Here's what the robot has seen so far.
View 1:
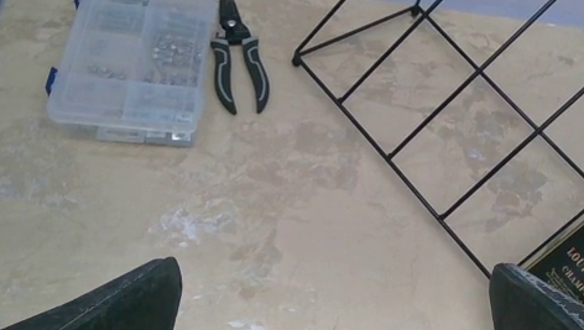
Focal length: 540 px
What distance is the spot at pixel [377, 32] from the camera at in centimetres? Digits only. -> 68.5
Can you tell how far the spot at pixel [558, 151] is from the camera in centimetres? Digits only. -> 61.1
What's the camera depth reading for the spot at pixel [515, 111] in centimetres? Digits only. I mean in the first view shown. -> 64.3
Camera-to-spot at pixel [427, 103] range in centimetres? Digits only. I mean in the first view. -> 63.4
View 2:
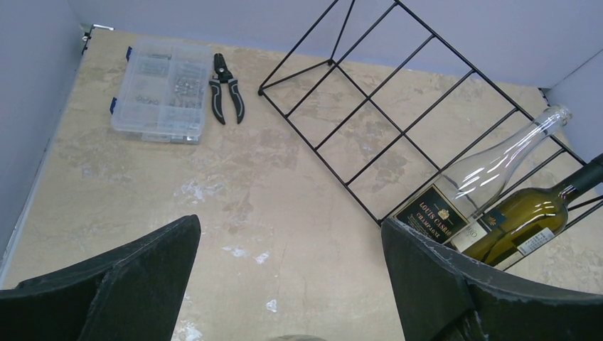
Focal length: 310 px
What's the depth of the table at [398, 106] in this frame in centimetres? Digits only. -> 69.0
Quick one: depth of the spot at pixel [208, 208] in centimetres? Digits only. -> 48.4
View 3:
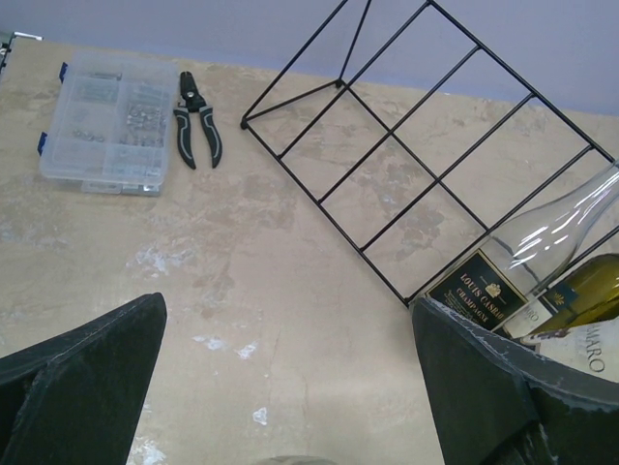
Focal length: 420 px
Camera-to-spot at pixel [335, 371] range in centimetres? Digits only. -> 48.0
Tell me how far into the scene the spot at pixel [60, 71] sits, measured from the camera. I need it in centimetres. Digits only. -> 52.9
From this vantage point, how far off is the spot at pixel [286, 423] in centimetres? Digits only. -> 44.2
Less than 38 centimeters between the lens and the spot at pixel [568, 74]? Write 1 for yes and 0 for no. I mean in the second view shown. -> 0
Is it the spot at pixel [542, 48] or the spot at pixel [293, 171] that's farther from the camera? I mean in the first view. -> spot at pixel [542, 48]
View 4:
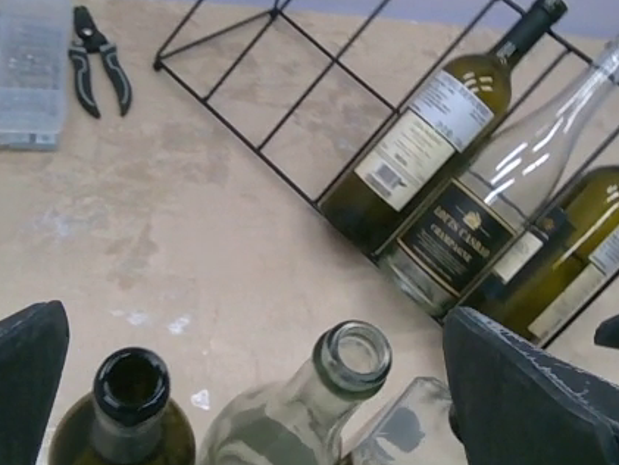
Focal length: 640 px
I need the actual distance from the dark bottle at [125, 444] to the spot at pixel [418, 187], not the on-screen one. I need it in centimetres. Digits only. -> 40.3
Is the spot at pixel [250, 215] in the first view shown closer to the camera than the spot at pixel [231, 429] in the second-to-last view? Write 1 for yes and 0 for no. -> 0
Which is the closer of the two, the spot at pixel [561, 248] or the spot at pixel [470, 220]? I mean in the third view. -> spot at pixel [561, 248]
